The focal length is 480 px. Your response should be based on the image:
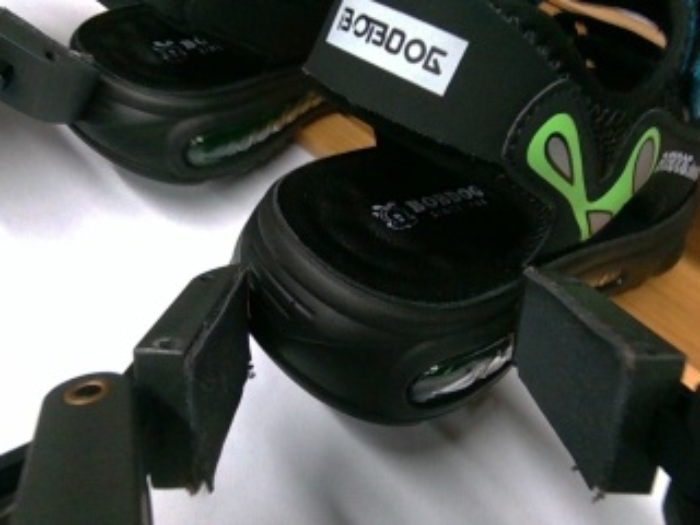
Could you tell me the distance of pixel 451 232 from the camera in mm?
99

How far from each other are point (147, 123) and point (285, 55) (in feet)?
0.192

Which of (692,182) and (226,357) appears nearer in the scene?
(226,357)

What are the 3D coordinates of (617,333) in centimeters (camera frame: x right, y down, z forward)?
(3.9, 1.0, 7.0)

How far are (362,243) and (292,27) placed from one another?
116 mm

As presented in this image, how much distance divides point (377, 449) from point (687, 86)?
130 millimetres

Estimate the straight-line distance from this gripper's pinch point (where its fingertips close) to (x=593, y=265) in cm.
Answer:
5.5

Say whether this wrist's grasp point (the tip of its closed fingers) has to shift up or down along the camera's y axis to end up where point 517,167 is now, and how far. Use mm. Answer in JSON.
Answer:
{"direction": "up", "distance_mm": 28}

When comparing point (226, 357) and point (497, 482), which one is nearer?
point (226, 357)

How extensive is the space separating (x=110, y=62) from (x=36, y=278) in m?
0.075

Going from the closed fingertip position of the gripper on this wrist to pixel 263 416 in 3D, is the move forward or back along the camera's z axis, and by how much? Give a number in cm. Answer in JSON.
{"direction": "forward", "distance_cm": 2.3}

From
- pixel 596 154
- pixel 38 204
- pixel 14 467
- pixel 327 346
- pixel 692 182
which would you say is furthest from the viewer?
pixel 38 204

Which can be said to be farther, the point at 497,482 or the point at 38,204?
the point at 38,204

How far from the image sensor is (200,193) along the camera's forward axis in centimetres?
18.5

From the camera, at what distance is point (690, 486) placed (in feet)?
0.203

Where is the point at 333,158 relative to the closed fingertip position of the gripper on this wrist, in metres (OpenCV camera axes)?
(-0.010, -0.032, 0.002)

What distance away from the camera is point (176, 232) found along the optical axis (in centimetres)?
17.2

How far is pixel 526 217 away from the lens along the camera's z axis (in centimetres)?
10.7

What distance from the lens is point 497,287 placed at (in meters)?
0.090

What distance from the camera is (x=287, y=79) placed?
175 millimetres

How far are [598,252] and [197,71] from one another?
0.133 m

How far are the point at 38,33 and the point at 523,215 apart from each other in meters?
0.137

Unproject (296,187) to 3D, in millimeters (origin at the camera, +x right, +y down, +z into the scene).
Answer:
(-11, -16, 99)

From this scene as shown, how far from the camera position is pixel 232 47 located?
169 millimetres

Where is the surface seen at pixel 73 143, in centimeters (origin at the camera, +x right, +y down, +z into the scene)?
(-11.6, -5.0, 19.5)

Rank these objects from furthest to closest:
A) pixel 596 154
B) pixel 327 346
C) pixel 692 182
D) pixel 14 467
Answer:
pixel 692 182, pixel 596 154, pixel 327 346, pixel 14 467

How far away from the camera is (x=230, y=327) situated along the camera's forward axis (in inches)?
3.14
